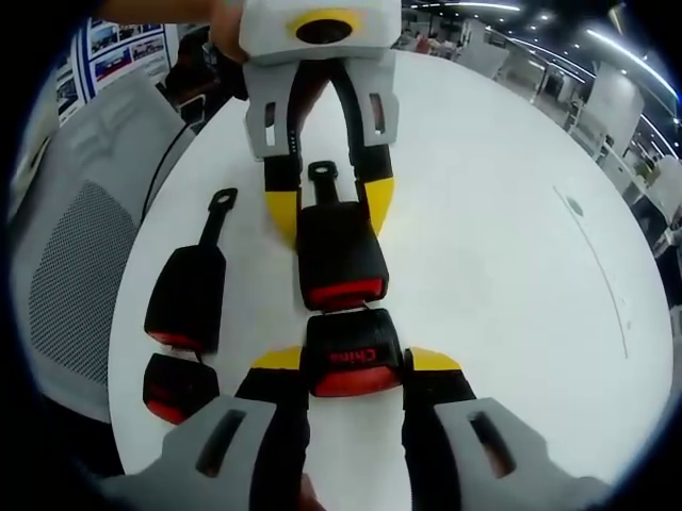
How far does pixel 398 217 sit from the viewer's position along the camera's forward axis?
20.1 cm

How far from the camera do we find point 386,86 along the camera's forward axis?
0.104m

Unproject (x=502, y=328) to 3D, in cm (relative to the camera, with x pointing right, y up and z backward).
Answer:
(12.5, -6.0, -14.3)

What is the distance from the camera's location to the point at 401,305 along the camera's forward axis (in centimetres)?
15.5

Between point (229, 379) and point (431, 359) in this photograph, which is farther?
point (229, 379)

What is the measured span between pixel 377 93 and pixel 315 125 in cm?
22.6

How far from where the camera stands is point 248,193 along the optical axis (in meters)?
0.212

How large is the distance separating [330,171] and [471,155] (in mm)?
217

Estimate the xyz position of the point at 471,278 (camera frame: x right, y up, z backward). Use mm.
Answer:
(104, -20, -168)

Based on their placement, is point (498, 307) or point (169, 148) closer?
point (498, 307)

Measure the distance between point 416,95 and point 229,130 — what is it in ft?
1.273

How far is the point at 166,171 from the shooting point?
0.238 metres

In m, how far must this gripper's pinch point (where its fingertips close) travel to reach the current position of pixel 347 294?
0.039

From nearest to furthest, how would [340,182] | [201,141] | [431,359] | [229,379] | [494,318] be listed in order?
[431,359]
[229,379]
[494,318]
[340,182]
[201,141]

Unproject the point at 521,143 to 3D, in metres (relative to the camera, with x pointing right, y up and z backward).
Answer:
(0.366, 0.234, -0.325)

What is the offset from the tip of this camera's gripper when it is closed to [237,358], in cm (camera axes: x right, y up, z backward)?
(-7.8, -0.8, -0.2)

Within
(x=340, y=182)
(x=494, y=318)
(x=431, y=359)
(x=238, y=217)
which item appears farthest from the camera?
(x=340, y=182)

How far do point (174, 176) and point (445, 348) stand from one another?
0.375 m

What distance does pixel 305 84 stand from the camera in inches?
4.06

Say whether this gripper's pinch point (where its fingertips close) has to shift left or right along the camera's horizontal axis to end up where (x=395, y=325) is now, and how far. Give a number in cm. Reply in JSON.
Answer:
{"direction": "right", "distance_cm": 2.9}

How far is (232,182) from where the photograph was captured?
0.223 meters

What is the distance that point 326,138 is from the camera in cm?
27.3

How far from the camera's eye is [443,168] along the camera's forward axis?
0.819 feet

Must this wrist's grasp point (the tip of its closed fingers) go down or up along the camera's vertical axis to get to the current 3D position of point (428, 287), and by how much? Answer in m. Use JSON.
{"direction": "up", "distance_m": 0.036}

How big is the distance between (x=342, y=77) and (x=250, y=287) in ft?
0.507

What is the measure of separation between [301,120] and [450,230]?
157 millimetres

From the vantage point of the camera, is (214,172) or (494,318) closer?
(494,318)
